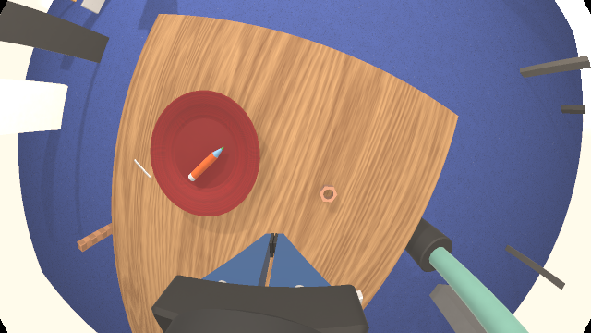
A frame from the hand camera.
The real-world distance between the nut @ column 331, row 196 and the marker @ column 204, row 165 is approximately 21.9 cm.
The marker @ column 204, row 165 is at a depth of 32.3 cm.
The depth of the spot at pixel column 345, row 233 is 35.5 cm.
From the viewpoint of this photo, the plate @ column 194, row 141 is 33.2 cm away.
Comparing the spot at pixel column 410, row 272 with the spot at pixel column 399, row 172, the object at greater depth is the spot at pixel column 410, row 272.
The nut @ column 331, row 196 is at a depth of 33.5 cm.
